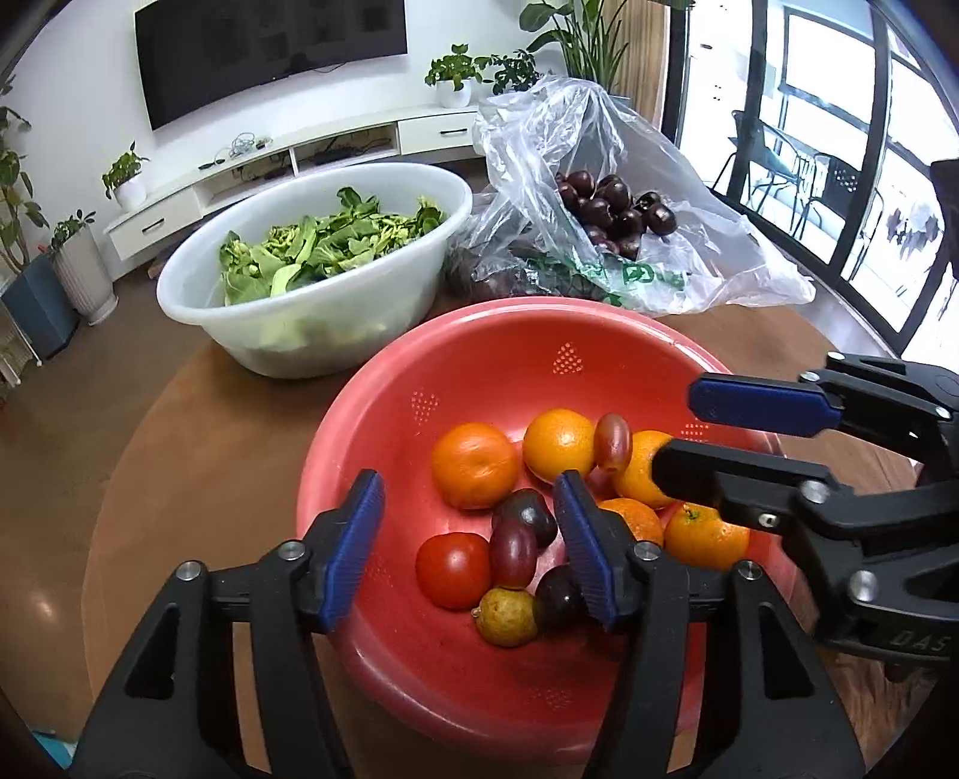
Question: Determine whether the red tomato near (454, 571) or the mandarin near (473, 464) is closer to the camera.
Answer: The red tomato.

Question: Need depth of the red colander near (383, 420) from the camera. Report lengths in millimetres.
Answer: Around 152 mm.

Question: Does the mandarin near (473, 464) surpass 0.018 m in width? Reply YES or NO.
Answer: YES.

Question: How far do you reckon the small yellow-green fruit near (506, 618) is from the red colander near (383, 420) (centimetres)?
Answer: Around 9.3 cm.

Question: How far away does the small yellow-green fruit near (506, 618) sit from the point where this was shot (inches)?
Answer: Around 4.5 in.

